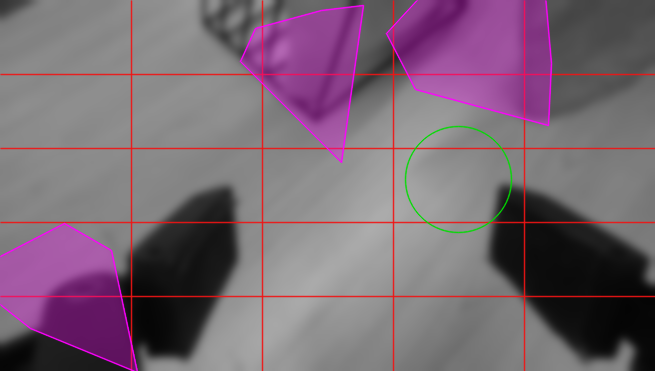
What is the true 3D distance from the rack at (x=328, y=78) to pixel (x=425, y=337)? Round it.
~18 cm
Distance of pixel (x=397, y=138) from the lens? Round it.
~25 cm
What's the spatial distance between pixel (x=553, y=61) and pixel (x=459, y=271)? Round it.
~17 cm
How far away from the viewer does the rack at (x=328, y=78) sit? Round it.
~23 cm
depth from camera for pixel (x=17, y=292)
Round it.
~21 cm
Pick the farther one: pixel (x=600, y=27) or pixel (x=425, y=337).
Pixel (x=600, y=27)
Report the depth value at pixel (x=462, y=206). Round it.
~22 cm
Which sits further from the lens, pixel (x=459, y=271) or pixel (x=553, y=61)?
Pixel (x=553, y=61)
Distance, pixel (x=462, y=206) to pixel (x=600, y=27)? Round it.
~16 cm
